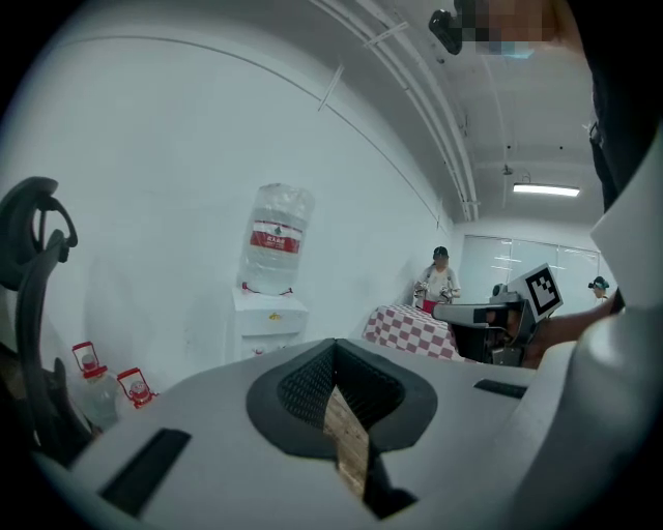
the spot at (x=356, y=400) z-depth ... 77 mm
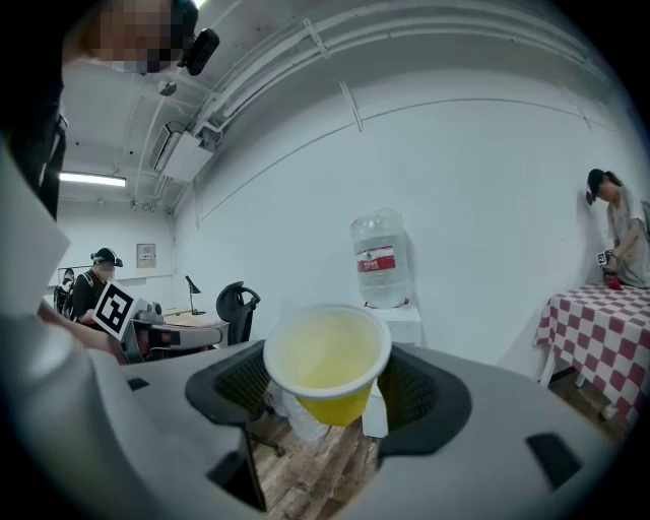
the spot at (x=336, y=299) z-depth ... 984 mm
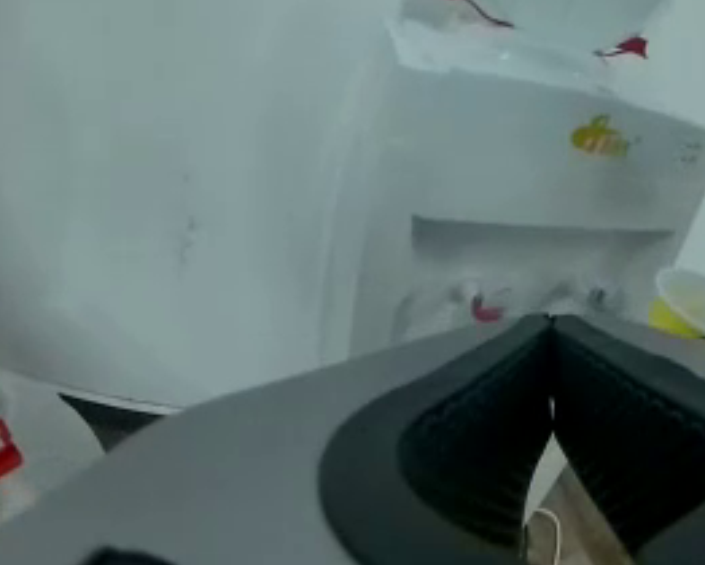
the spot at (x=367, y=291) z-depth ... 283 mm
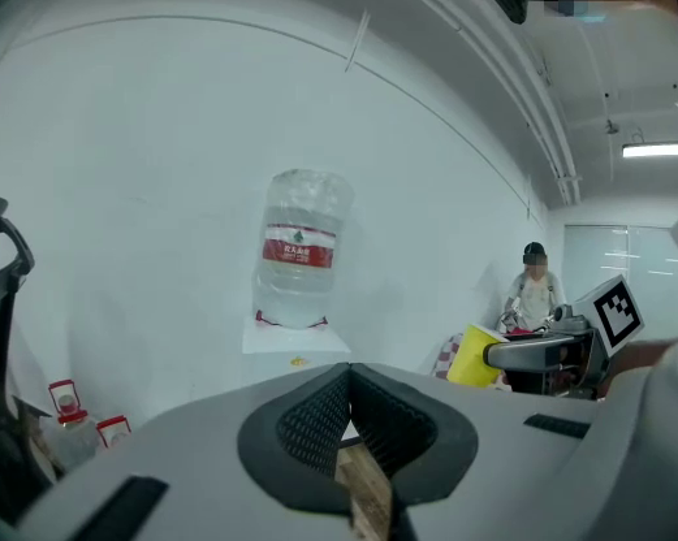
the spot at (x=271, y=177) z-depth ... 645 mm
